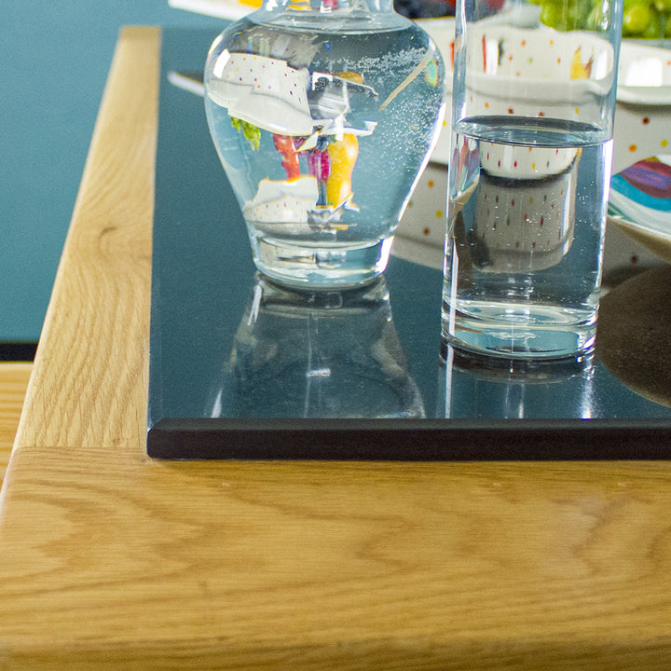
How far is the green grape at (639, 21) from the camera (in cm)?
163.2
